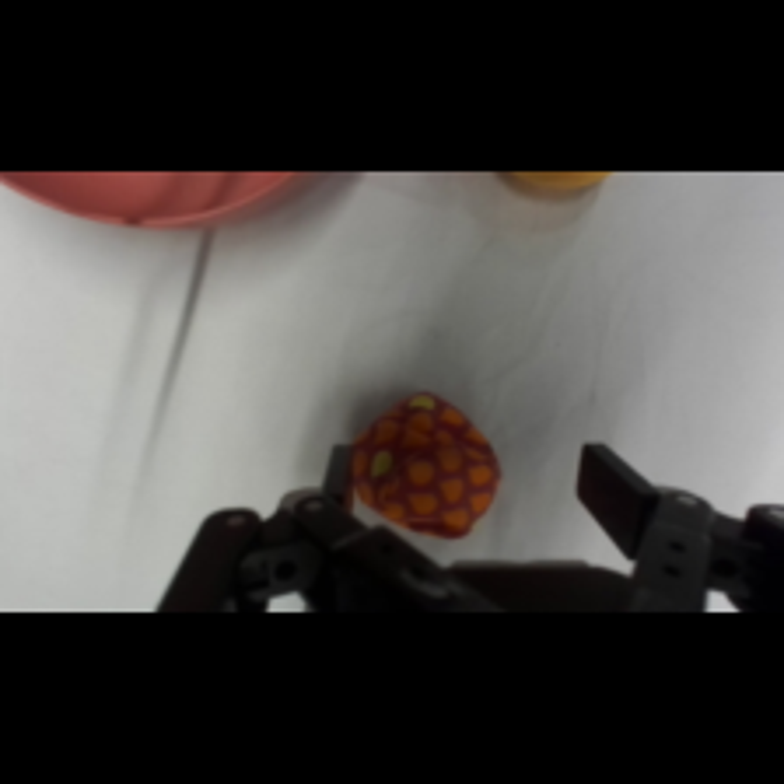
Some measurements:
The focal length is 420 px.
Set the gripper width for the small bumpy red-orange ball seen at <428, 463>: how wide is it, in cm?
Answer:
6
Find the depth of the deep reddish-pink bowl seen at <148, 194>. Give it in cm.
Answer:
19
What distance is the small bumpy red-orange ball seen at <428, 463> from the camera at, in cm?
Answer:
17
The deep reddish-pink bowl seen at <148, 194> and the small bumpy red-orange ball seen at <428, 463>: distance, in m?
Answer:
0.17
